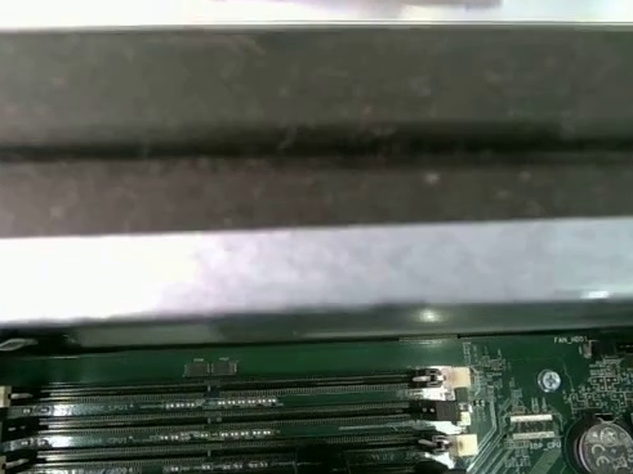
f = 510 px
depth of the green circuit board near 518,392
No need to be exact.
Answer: Looks like 18 centimetres.
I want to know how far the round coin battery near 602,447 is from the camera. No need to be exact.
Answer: 17 centimetres.
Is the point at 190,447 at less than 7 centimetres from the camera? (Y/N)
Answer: N
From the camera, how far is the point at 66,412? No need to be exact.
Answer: The point at 66,412 sits about 16 centimetres away.
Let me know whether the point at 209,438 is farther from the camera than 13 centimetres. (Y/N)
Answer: Y
